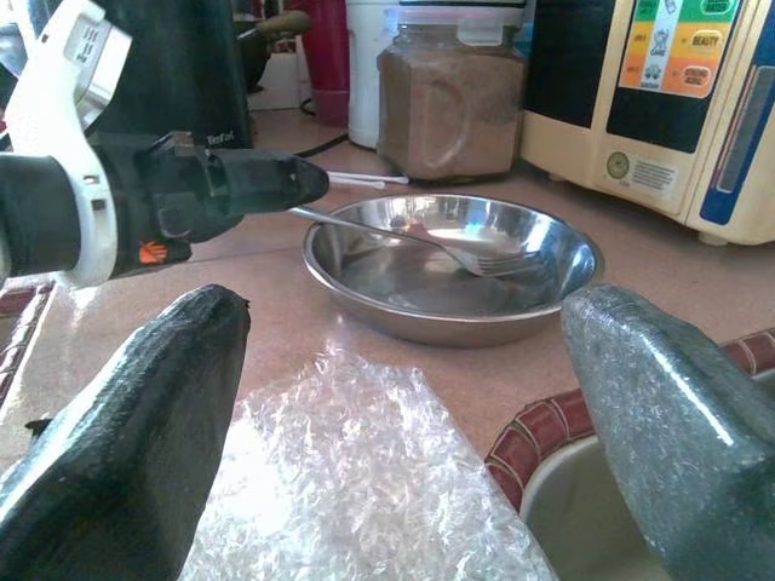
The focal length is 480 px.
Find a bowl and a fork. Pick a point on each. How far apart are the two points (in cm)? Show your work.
Bowl: pixel (407, 289), depth ≈ 28.4 cm
Fork: pixel (482, 265), depth ≈ 30.0 cm
Offset in the image plane ≈ 5.0 cm
Depth offset = 30.0 - 28.4 = 1.6 cm
Straight-line distance = √(offset in the image plane² + depth offset²) = √(5.0² + 1.6²) = 5.2 cm
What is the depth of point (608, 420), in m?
0.08
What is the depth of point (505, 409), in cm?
20.6
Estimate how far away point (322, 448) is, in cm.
15.5
